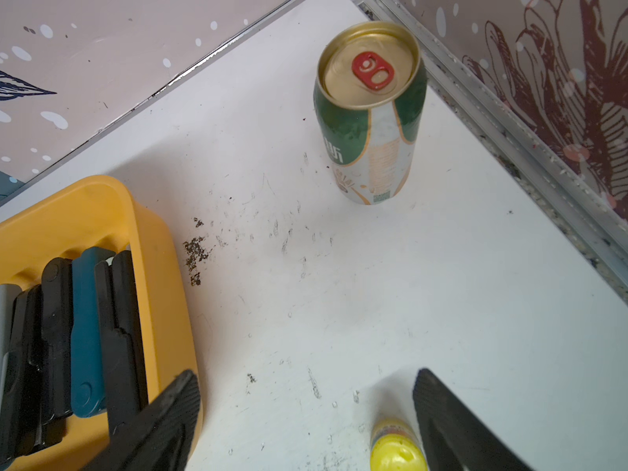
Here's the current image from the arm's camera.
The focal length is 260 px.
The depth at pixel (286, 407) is 21.3 cm.
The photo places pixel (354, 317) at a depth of 22.0 cm.
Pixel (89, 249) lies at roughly 25.8 cm from the camera.
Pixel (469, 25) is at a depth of 27.2 cm.
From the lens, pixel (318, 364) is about 21.6 cm away.
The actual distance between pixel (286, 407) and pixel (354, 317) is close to 8.6 cm.
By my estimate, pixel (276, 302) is 23.7 cm from the camera.
